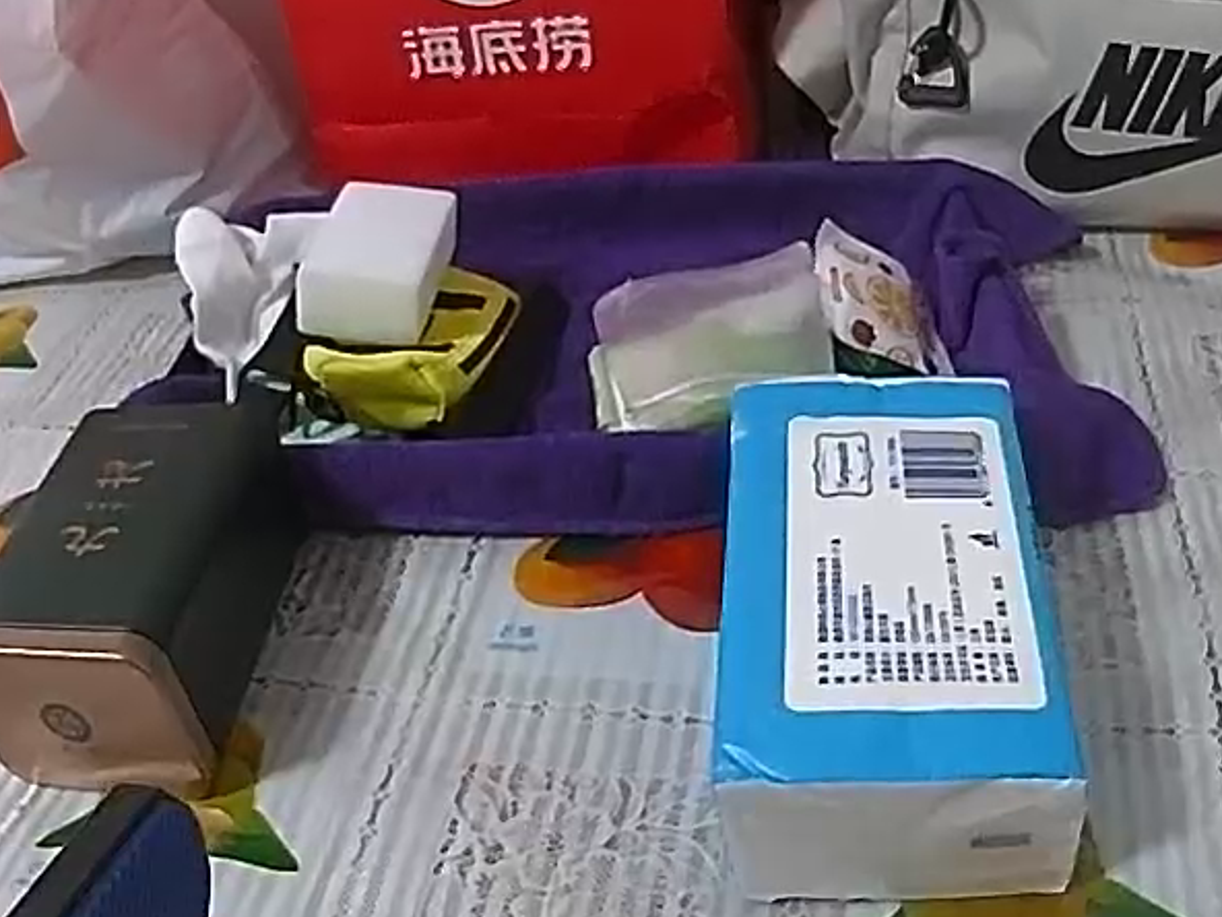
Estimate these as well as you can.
Does the width of the blue carton at <888, 674> exceed 200 millimeters?
[A] Yes
[B] No
Answer: [B]
Hey, which is nearer the camera, the blue carton at <888, 674> or the purple towel at <601, 228>?
[A] the purple towel
[B] the blue carton
Answer: [B]
Next, the distance between the blue carton at <888, 674> and the purple towel at <601, 228>.
[A] 343 millimeters
[B] 634 millimeters
Answer: [A]
